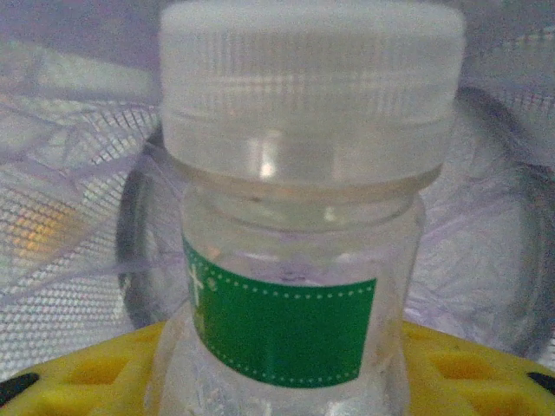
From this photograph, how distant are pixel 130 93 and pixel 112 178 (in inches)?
1.87

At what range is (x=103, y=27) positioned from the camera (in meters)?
0.161

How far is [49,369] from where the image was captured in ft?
0.215

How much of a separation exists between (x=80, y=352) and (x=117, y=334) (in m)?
0.164

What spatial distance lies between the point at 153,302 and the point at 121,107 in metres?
0.113

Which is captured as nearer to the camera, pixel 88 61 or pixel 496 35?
pixel 496 35

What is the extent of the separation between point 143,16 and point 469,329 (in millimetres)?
230

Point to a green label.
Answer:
(294,290)

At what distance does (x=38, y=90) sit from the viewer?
17.4cm

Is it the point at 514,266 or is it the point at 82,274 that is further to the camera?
the point at 82,274

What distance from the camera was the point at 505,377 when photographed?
6.1cm

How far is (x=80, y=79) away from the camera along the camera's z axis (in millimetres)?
170

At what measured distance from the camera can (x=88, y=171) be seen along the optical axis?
185 mm

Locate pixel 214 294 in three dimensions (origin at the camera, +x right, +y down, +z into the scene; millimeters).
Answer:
(-13, 17, 68)

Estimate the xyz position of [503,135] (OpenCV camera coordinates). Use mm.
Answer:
(102, -33, 152)

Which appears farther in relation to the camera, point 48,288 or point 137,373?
point 48,288

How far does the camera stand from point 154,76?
16.4 centimetres

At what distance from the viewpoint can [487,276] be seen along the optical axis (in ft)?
0.567
